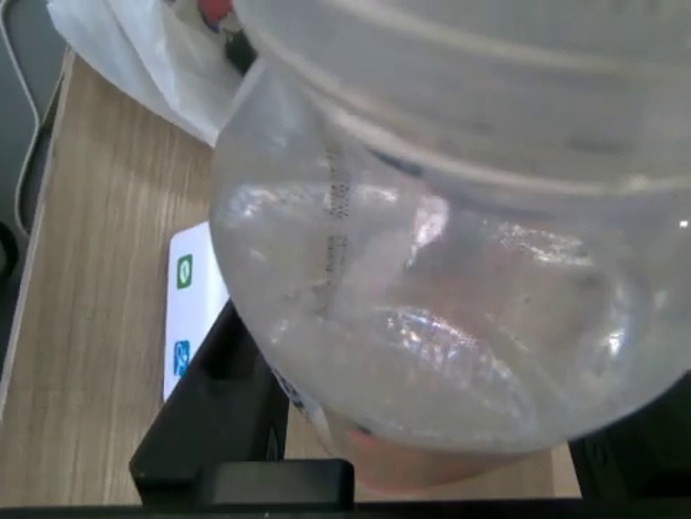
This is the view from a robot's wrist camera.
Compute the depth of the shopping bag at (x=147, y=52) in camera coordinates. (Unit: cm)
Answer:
23.7 cm
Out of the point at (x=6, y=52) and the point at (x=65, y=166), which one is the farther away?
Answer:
the point at (x=6, y=52)
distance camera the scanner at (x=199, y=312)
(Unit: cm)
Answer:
23.9 cm
